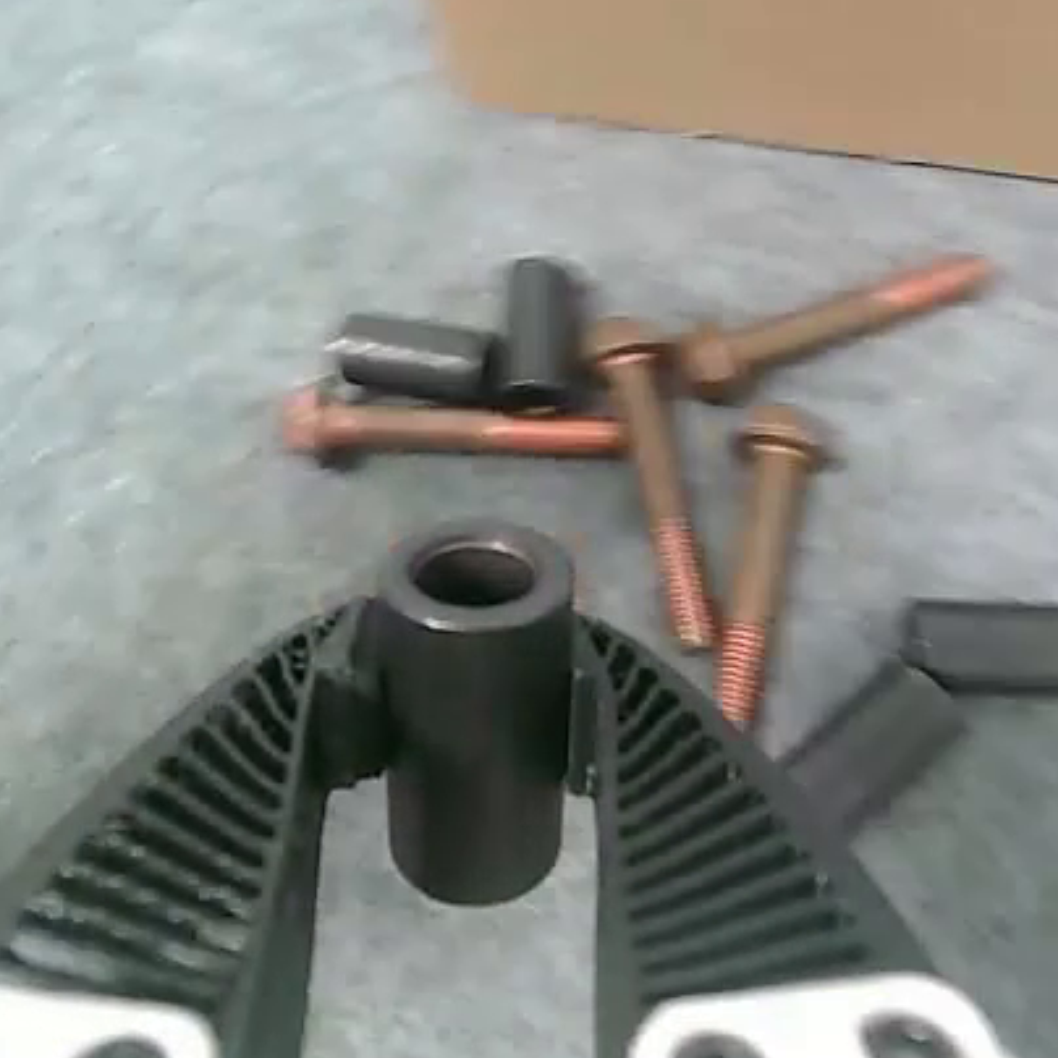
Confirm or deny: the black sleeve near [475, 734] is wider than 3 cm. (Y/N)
N
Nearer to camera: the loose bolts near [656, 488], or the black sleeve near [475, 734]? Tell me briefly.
Should be the black sleeve.
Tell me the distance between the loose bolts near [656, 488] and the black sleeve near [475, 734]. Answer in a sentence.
That's roughly 13.6 cm.
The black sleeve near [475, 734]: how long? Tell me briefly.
Best guess, 4.3 cm.
